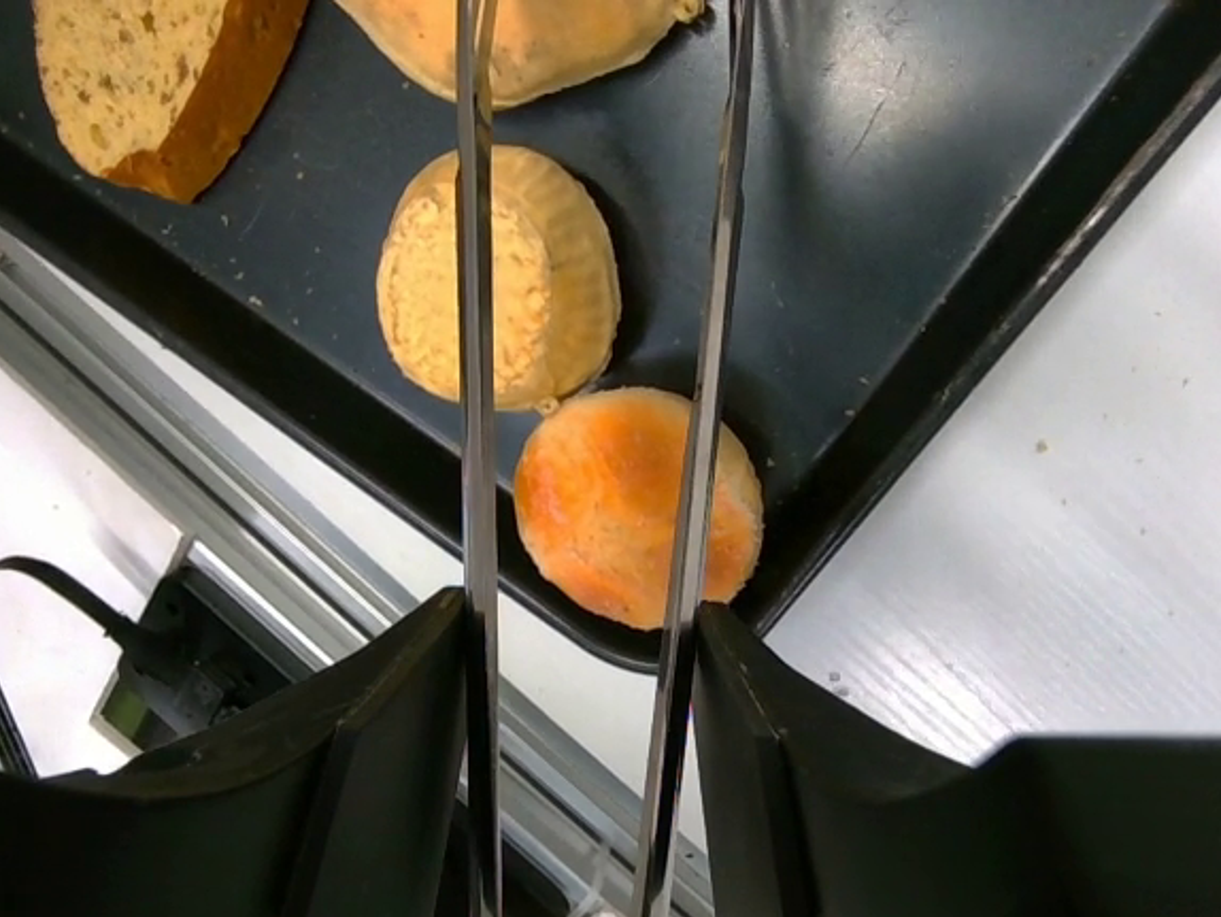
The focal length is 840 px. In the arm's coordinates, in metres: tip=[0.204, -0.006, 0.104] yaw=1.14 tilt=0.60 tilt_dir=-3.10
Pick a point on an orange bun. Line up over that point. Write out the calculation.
Orange bun: at (626, 501)
Going straight down, the gripper lands at: (664, 500)
Gap right in the image ≈ -0.010 m
Gap up in the image ≈ 0.000 m
Image right, in the arm's axes = (cos(yaw), sin(yaw)) = (cos(1.14), sin(1.14)) = (0.418, 0.909)
Image up, in the arm's axes = (-sin(yaw), cos(yaw)) = (-0.909, 0.418)
Move = gap right × image right + gap up × image up = -0.010 × (0.418, 0.909) + 0.000 × (-0.909, 0.418) = (-0.004, -0.009) m
Target = tip + move = (0.204, -0.006) + (-0.004, -0.009) = (0.200, -0.015) m
Distance to move = √((-0.004)² + (-0.009)²) = 0.010 m
Already lined up (within 0.02 m)? 0.010 < 0.02, so yes
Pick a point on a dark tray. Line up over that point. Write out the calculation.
Dark tray: at (954, 192)
Going straight down, the gripper lands at: (664, 500)
Gap right in the image ≈ 0.059 m
Gap up in the image ≈ 0.072 m
Image right, in the arm's axes = (cos(yaw), sin(yaw)) = (cos(1.14), sin(1.14)) = (0.418, 0.909)
Image up, in the arm's axes = (-sin(yaw), cos(yaw)) = (-0.909, 0.418)
Move = gap right × image right + gap up × image up = 0.059 × (0.418, 0.909) + 0.072 × (-0.909, 0.418) = (-0.041, 0.084) m
Target = tip + move = (0.204, -0.006) + (-0.041, 0.084) = (0.163, 0.078) m
Distance to move = √((-0.041)² + 0.084²) = 0.093 m
Already lined up (within 0.02 m)? 0.093 ≥ 0.02, so no
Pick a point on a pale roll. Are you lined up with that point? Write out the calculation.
Pale roll: at (503, 277)
Going straight down, the gripper lands at: (664, 500)
Gap right in the image ≈ -0.039 m
Gap up in the image ≈ 0.052 m
Image right, in the arm's axes = (cos(yaw), sin(yaw)) = (cos(1.14), sin(1.14)) = (0.418, 0.909)
Image up, in the arm's axes = (-sin(yaw), cos(yaw)) = (-0.909, 0.418)
Move = gap right × image right + gap up × image up = -0.039 × (0.418, 0.909) + 0.052 × (-0.909, 0.418) = (-0.064, -0.014) m
Target = tip + move = (0.204, -0.006) + (-0.064, -0.014) = (0.140, -0.020) m
Distance to move = √((-0.064)² + (-0.014)²) = 0.066 m
Lined up (within 0.02 m)? 0.066 ≥ 0.02, so no
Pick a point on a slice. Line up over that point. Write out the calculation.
Slice: at (145, 75)
Going straight down, the gripper lands at: (664, 500)
Gap right in the image ≈ -0.150 m
Gap up in the image ≈ 0.102 m
Image right, in the arm's axes = (cos(yaw), sin(yaw)) = (cos(1.14), sin(1.14)) = (0.418, 0.909)
Image up, in the arm's axes = (-sin(yaw), cos(yaw)) = (-0.909, 0.418)
Move = gap right × image right + gap up × image up = -0.150 × (0.418, 0.909) + 0.102 × (-0.909, 0.418) = (-0.155, -0.094) m
Target = tip + move = (0.204, -0.006) + (-0.155, -0.094) = (0.049, -0.100) m
Distance to move = √((-0.155)² + (-0.094)²) = 0.181 m
Already lined up (within 0.02 m)? 0.181 ≥ 0.02, so no
